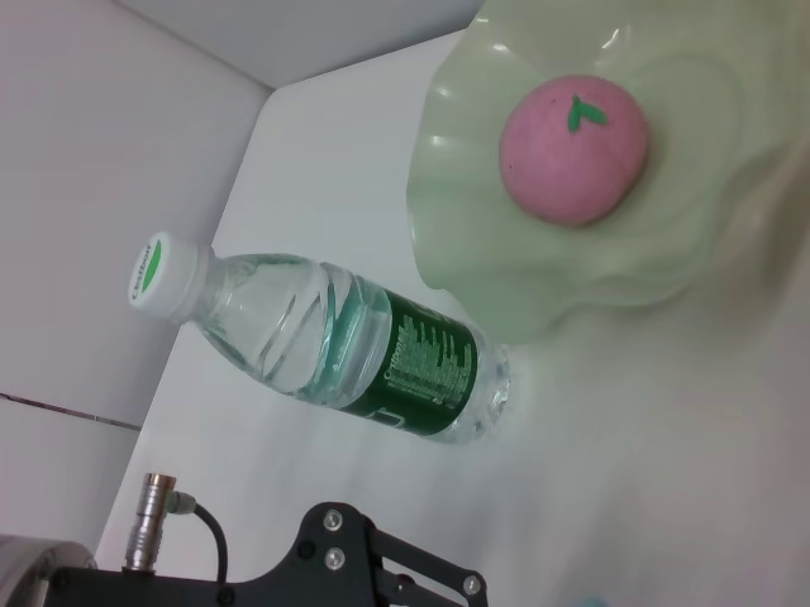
The estimate for the length of the bottle at (336, 342) is 17.8 cm.
Width-wise, the bottle at (336, 342) comes in at 5.8 cm.
